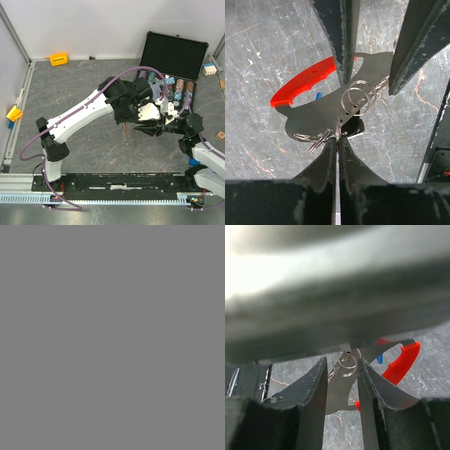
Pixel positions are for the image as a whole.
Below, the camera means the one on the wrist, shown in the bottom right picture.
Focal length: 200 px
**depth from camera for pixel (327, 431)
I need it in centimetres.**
33 centimetres.

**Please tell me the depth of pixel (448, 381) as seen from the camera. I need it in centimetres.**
39 centimetres.

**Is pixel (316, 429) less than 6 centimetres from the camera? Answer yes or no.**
No.

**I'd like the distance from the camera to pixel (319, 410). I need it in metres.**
0.10 metres.

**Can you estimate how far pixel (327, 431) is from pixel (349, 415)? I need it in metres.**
0.05 metres.

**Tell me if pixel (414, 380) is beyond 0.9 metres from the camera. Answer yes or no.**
No.

